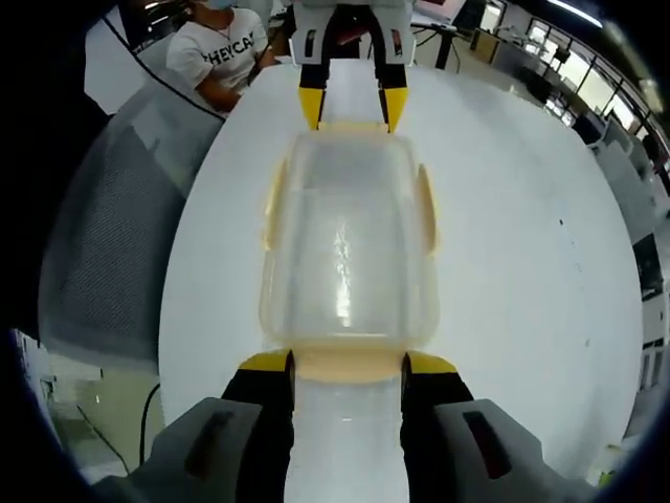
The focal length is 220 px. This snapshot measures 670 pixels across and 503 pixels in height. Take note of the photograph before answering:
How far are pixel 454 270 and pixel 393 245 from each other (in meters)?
0.079

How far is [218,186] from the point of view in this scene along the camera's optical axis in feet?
0.835

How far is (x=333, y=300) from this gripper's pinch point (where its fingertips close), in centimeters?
5.2

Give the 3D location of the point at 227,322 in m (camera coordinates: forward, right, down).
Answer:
(0.193, -0.115, 0.067)

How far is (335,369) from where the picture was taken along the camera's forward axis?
0.362 feet

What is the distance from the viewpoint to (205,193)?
0.252 meters

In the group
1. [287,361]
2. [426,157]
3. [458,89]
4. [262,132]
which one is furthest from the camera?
[458,89]

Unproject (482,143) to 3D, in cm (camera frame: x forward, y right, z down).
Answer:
(28.8, 23.5, -19.0)

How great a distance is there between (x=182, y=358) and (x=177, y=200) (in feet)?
0.738

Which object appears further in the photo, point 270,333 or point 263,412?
point 270,333

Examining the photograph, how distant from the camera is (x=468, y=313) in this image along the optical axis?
0.632ft

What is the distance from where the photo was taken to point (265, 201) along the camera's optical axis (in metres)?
0.242

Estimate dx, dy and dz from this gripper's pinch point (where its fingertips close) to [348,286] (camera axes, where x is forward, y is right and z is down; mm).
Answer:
(48, -8, -30)

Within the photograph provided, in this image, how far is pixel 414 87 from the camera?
35.0 centimetres

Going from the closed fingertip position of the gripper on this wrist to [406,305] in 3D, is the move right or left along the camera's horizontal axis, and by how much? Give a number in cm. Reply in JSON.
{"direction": "right", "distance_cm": 4.2}

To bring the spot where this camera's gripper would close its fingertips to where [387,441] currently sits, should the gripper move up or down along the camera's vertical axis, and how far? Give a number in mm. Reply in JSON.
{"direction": "down", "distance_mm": 119}

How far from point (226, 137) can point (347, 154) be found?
231mm

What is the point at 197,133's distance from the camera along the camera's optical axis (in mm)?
282

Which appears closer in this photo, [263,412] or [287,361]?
[263,412]

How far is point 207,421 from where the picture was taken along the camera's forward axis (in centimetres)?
4.2

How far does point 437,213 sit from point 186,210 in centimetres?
31.9

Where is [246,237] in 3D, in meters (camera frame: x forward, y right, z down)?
(0.225, -0.105, -0.019)

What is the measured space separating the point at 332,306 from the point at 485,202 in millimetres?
233

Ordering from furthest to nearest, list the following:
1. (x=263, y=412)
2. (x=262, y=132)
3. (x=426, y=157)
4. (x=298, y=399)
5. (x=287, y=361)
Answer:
(x=262, y=132), (x=426, y=157), (x=298, y=399), (x=287, y=361), (x=263, y=412)

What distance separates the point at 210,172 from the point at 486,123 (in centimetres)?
50.0

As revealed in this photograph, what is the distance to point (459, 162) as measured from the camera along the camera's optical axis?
265 mm
